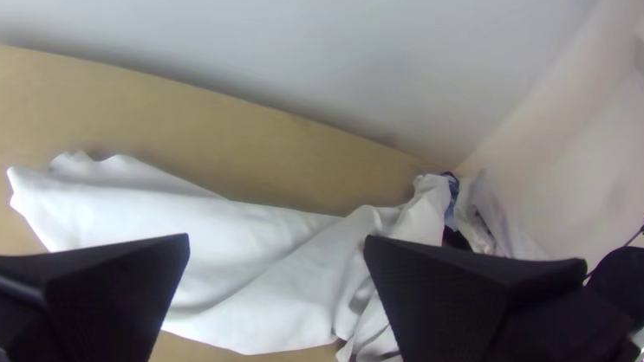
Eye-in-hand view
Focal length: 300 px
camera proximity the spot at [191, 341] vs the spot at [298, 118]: the spot at [191, 341]
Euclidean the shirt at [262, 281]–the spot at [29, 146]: 27.5 centimeters
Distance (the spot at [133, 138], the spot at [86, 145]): 5.9 centimeters
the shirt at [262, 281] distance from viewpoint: 22.3 centimeters
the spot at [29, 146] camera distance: 19.4 centimeters
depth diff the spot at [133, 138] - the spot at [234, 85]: -32.4 centimeters
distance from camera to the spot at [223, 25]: 49.4 centimeters
